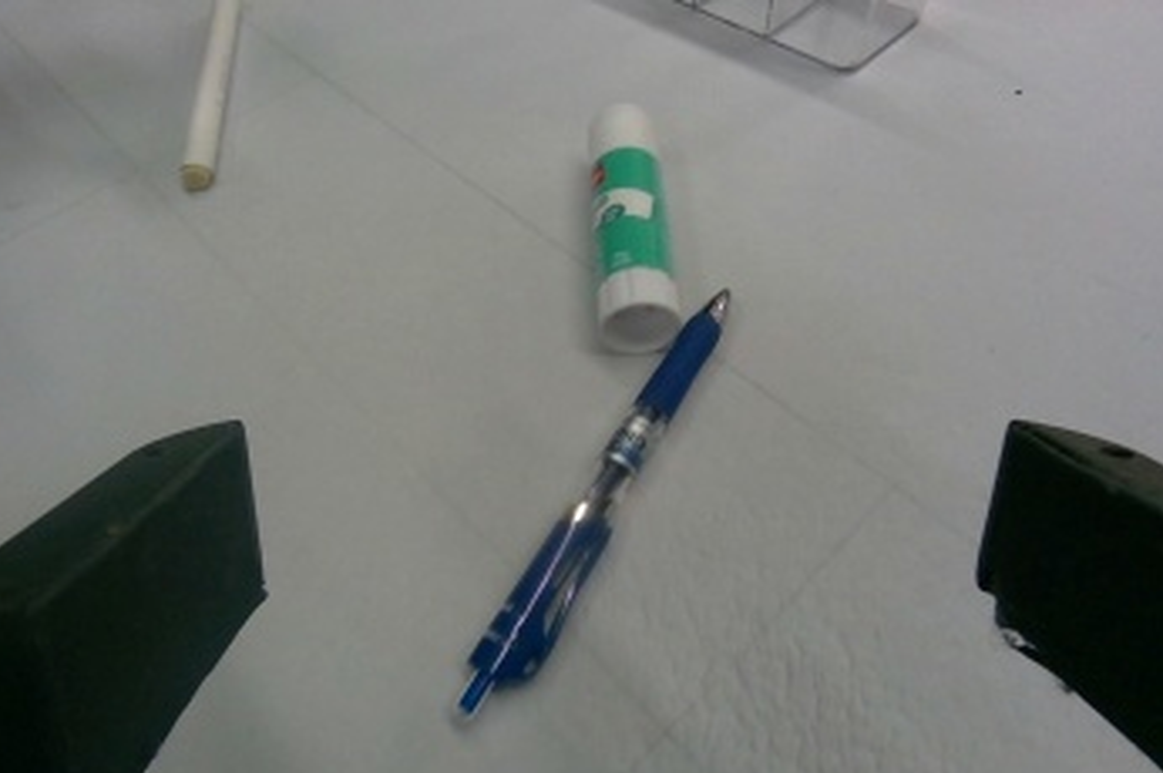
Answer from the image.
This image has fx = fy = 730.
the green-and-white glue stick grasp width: 2.4cm
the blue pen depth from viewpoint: 19.7cm
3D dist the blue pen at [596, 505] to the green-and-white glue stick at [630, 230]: 9.0cm
